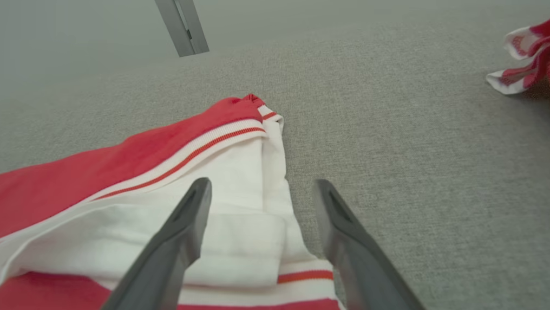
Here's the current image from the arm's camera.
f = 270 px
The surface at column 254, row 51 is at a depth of 31.4 centimeters.
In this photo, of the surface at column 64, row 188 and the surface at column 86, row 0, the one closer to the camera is the surface at column 64, row 188.
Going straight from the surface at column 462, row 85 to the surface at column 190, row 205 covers 20.9 centimeters.
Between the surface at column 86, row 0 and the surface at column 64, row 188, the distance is 58.2 centimeters.
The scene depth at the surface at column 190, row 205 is 8.7 centimeters.
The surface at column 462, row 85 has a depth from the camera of 20.2 centimeters.
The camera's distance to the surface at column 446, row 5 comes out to 58.9 centimeters.
